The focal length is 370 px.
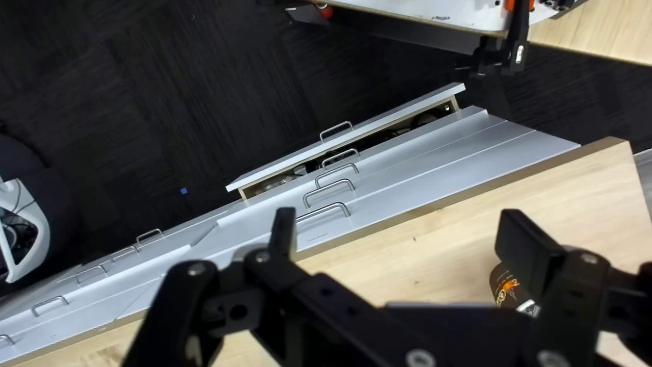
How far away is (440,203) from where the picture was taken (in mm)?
488

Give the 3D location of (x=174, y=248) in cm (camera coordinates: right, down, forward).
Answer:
(-38.6, 16.1, 93.9)

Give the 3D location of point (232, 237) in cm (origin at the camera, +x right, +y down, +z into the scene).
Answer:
(-20.6, 11.3, 80.4)

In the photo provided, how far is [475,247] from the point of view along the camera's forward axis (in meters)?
0.483

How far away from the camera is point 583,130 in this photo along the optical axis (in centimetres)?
125.3

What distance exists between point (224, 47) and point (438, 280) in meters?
1.138

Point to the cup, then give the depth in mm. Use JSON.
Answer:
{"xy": [503, 285], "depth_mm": 443}

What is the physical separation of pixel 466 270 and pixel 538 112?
988 millimetres

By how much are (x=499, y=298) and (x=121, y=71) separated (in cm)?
146.4

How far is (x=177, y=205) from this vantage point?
1.509 m

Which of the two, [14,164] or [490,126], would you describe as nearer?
[490,126]

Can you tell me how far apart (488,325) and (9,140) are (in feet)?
6.194

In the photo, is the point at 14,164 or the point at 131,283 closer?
the point at 131,283

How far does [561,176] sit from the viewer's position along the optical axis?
0.446 metres

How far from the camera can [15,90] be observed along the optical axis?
4.798 feet

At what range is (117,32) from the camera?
1.347m

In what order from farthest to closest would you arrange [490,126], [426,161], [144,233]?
[144,233] > [490,126] > [426,161]

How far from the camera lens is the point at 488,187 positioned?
472 millimetres
